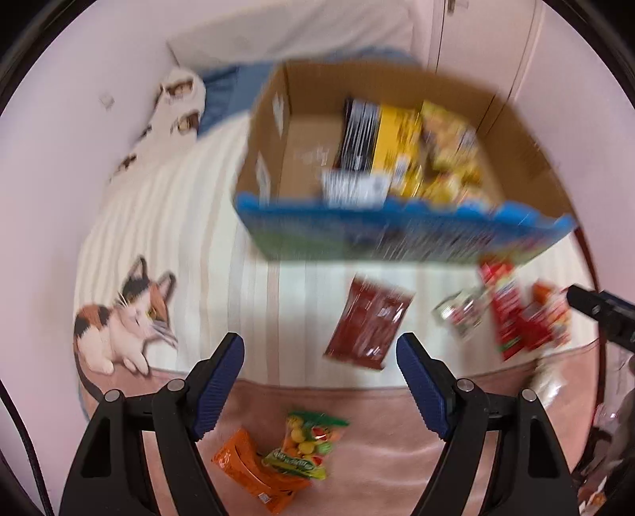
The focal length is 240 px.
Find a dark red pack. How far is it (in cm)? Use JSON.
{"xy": [368, 324], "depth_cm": 23.1}
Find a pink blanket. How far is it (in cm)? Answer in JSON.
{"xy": [381, 448], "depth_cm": 20.3}
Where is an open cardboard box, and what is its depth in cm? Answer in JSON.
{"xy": [277, 118], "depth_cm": 25.3}
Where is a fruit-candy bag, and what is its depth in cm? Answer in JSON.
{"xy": [307, 440], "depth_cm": 20.2}
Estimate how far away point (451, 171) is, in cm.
25.8
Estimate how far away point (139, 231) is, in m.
0.281
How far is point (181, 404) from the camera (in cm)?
6.3
